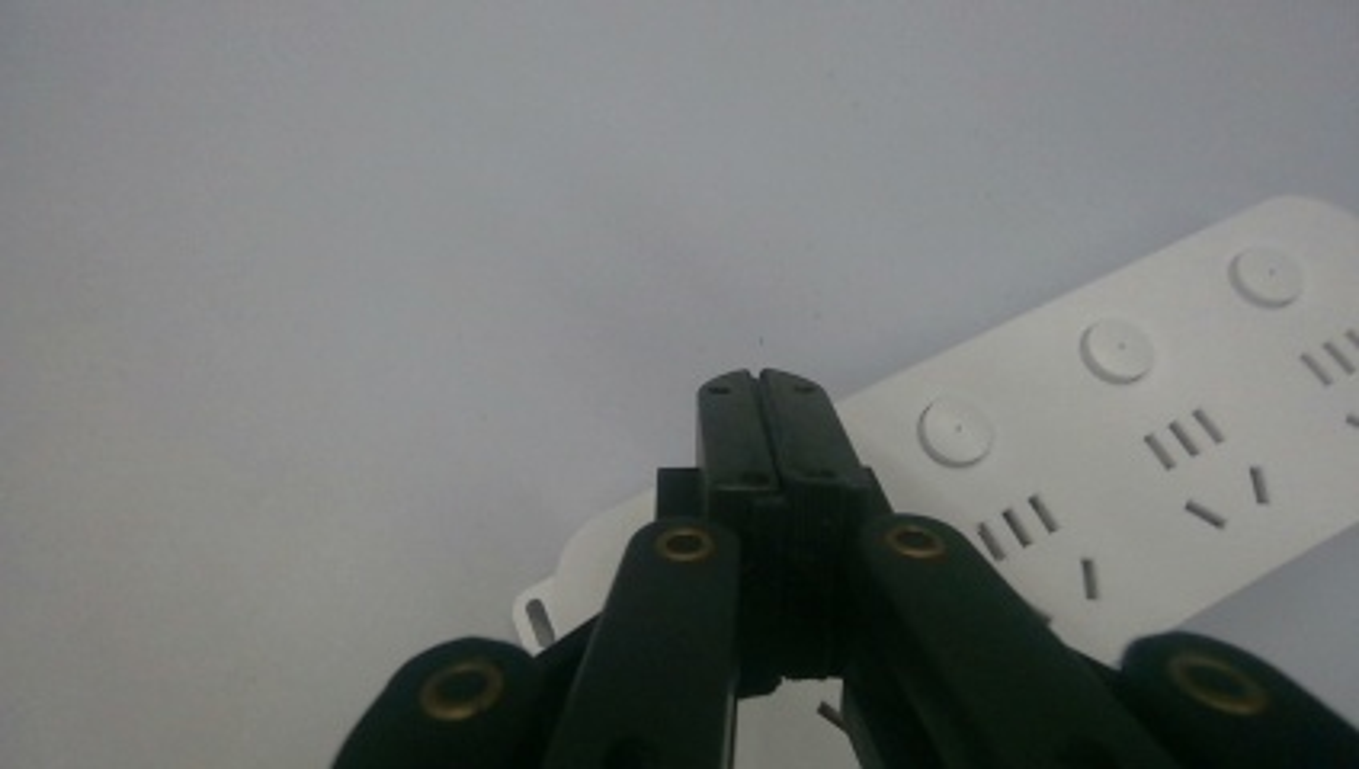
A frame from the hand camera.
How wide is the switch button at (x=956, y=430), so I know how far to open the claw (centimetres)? 1.5
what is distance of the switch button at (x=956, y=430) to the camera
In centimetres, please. 14.3
